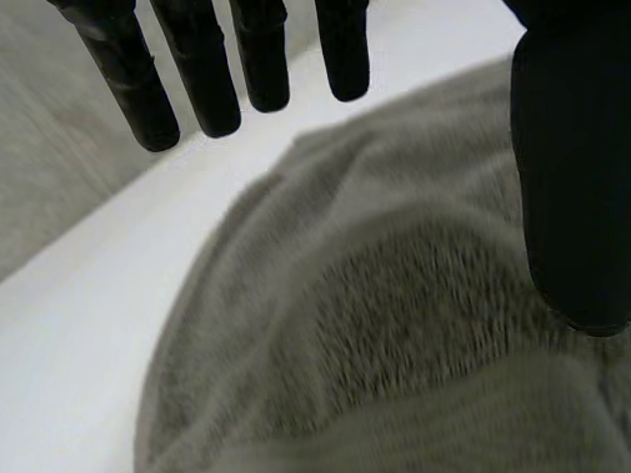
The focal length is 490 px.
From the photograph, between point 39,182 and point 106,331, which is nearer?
point 106,331

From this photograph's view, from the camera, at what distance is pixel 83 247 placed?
56.0cm

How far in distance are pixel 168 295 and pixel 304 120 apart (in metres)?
0.262

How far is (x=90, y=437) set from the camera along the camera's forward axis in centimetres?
28.0

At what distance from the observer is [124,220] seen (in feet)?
1.846

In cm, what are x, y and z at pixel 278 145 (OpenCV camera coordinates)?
(-3.8, -9.4, 51.2)

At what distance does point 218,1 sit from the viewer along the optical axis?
0.709m

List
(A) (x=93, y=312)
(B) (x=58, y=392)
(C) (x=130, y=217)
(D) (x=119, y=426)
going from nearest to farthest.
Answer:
(D) (x=119, y=426), (B) (x=58, y=392), (A) (x=93, y=312), (C) (x=130, y=217)

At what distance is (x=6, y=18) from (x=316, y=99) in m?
0.361

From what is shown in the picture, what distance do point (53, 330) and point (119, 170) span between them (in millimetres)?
302

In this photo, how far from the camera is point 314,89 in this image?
2.028 ft

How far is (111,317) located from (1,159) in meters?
0.334

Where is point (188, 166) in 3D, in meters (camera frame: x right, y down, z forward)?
(-0.154, -0.085, 0.606)

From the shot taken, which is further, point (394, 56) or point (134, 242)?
point (394, 56)

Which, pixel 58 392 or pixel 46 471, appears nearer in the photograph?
pixel 46 471

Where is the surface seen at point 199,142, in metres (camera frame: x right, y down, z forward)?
(-0.155, -0.126, 0.672)

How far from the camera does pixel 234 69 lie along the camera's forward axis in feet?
2.407

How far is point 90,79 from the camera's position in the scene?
633mm

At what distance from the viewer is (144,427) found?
26.1cm

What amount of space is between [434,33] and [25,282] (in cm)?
56.3

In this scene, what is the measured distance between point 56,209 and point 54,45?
7.79 inches

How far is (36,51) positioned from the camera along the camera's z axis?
1.958ft

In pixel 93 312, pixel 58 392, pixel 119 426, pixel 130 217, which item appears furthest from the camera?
pixel 130 217
